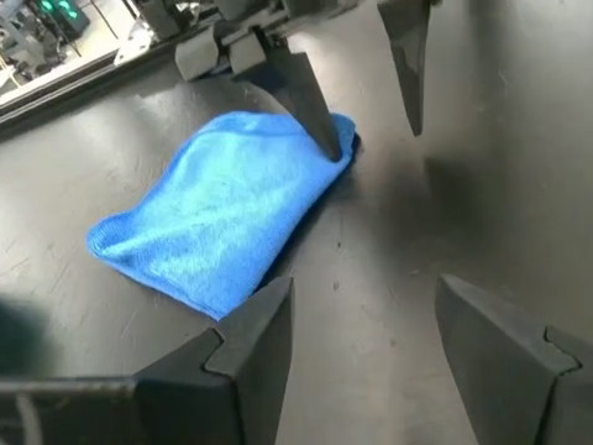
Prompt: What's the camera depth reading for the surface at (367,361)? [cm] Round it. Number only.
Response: 17

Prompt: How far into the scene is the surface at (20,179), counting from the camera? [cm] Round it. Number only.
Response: 46

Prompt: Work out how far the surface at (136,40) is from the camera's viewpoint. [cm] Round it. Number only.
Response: 53

